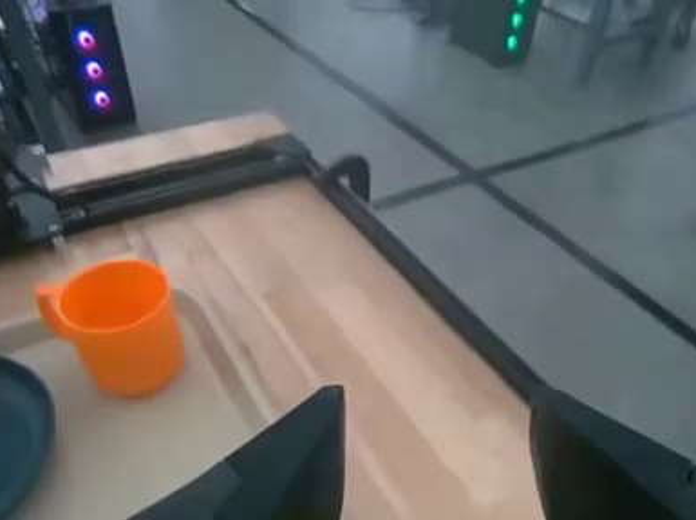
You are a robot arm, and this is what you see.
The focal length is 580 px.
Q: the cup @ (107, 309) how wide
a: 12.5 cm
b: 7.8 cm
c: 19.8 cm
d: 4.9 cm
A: b
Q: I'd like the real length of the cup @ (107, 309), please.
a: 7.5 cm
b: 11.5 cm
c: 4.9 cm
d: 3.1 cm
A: b
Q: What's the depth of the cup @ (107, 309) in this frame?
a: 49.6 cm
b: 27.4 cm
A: a
